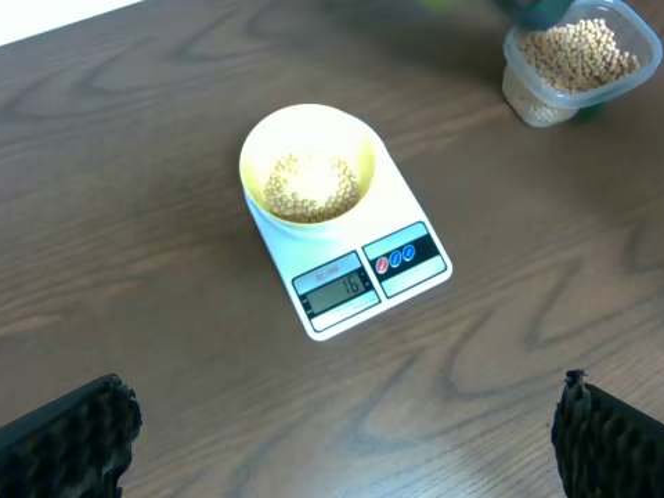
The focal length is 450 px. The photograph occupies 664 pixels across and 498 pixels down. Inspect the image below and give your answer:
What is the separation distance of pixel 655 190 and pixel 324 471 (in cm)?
45.3

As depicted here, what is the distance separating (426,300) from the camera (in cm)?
43.0

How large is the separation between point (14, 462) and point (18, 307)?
434 millimetres

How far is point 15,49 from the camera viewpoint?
0.54 m

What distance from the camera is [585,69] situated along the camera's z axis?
0.47m

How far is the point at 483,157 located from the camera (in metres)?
0.49

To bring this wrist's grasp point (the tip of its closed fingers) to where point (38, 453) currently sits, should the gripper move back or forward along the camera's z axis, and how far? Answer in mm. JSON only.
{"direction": "back", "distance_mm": 24}

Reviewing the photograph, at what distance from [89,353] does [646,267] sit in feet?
1.80

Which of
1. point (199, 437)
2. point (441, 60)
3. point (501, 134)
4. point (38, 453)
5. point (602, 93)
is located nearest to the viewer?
point (38, 453)

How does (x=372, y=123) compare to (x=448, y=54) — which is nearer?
(x=372, y=123)

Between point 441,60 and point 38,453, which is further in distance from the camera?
point 441,60

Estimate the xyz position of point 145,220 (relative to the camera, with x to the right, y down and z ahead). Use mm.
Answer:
(-186, -28, 458)

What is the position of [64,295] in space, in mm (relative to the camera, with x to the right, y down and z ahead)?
(-251, 44, 430)

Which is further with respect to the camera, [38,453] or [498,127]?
[498,127]

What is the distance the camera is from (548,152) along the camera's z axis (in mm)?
493

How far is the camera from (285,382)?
1.321ft

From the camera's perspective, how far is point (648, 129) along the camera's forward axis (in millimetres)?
507

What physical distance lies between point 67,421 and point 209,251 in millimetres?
377

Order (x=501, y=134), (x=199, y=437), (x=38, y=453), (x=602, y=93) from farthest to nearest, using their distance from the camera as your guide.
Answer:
(x=501, y=134) → (x=602, y=93) → (x=199, y=437) → (x=38, y=453)

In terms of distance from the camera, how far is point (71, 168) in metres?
0.48

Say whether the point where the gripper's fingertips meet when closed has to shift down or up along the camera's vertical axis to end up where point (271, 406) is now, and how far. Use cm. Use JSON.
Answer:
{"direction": "down", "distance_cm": 10.4}

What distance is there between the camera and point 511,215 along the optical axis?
0.47 metres

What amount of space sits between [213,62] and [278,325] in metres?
0.32

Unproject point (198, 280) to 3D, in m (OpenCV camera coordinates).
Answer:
(-0.127, 0.030, 0.436)

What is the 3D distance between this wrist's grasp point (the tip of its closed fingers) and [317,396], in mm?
319

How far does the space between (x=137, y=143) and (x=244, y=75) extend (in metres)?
0.14

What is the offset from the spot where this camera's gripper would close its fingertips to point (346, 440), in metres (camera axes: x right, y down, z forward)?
(0.010, 0.131, 0.291)
